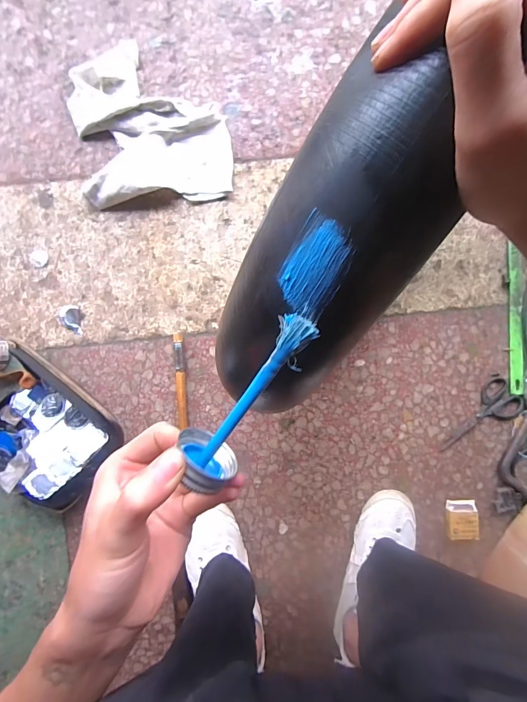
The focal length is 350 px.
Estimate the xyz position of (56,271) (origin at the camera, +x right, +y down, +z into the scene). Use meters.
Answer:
(-0.350, -0.134, 0.585)

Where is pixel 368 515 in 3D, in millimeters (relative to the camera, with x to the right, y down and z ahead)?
(168, 262, 551)

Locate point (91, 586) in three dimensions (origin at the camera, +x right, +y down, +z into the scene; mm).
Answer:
(-88, 121, 177)

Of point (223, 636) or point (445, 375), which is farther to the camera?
point (445, 375)

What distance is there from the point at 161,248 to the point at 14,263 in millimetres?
252

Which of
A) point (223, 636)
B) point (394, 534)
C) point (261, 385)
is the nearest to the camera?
point (261, 385)

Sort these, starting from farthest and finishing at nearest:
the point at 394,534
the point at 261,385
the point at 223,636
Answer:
the point at 394,534 > the point at 223,636 > the point at 261,385

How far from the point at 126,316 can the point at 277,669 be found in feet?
2.12

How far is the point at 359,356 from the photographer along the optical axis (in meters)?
0.58

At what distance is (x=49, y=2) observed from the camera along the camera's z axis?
1.942 feet

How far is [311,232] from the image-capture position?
6.30 inches

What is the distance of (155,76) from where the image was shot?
0.59 metres

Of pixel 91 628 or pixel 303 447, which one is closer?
pixel 91 628

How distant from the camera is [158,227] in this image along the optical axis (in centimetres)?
58.7

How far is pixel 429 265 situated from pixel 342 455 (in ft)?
1.15

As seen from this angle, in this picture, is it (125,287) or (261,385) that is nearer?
(261,385)

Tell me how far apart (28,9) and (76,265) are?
1.467 ft

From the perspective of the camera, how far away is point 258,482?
0.58m

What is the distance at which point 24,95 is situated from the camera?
1.934 ft

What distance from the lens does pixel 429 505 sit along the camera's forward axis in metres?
0.58

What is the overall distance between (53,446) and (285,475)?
0.36 m

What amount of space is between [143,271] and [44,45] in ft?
1.39

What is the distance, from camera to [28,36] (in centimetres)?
59.2
